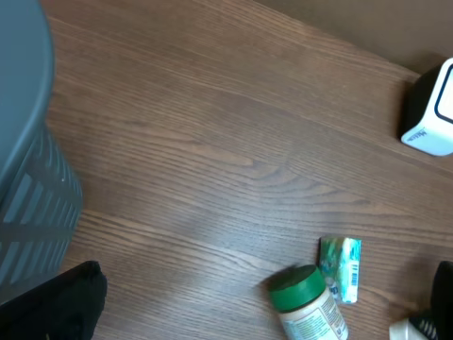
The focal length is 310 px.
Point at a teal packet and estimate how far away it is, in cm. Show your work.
Location: (340, 248)
Endpoints: (338, 301), (341, 237)
Size in the image = √((341 - 338)² + (301 - 237)²) = 64 px
Physical size ≈ 7.5 cm
Depth = focal length · physical size / size in the image = 310 · 7.5 / 64 = 36.3 cm
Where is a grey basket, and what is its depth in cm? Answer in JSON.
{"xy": [17, 196], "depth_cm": 17.2}
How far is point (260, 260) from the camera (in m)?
0.40
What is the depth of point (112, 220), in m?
0.36
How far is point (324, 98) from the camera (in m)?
0.48
